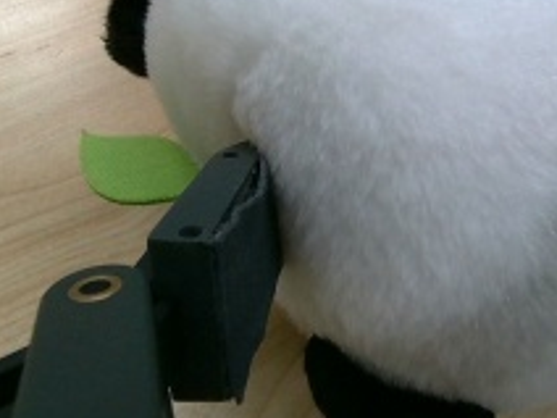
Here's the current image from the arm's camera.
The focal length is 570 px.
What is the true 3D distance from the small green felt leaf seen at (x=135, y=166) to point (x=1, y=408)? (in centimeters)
12.1 cm

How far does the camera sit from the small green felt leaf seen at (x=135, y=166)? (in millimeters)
188 mm

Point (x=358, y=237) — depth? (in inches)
3.5 in

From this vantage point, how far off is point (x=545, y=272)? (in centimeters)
8.4 cm

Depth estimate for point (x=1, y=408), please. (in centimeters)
7.3 cm

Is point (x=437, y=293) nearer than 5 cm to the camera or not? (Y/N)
N

